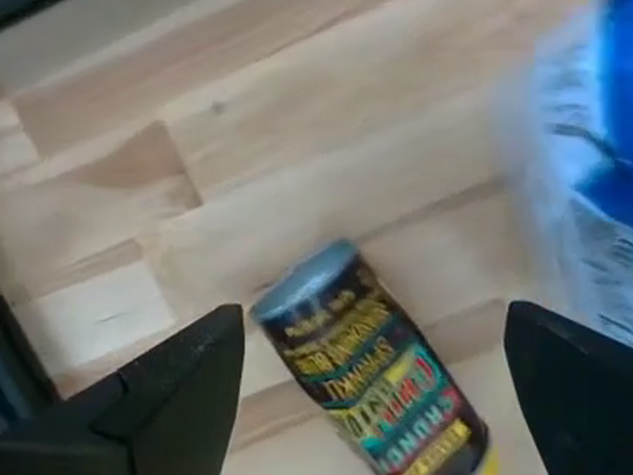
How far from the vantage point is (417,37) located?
209 mm

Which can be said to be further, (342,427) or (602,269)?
(342,427)

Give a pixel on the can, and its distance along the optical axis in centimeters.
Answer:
(375, 387), 19.8 centimeters

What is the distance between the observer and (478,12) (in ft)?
0.68

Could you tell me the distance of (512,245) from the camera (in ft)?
0.74

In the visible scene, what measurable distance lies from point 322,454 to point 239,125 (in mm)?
153

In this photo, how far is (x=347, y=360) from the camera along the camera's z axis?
7.61 inches

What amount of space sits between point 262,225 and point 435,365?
9.0 centimetres

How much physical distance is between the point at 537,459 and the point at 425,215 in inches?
5.00

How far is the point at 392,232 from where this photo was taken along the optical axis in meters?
0.23

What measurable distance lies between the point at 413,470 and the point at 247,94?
15.8 cm

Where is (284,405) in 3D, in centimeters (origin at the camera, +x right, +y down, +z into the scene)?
(-1.5, 7.7, 24.7)

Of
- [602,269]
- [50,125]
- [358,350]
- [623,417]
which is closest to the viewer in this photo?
[623,417]

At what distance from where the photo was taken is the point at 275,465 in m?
0.25

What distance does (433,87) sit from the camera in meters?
0.21

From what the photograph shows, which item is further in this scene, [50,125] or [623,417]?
[50,125]

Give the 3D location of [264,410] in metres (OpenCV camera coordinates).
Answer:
(-0.024, 0.079, 0.248)

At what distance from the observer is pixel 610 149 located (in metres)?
0.12
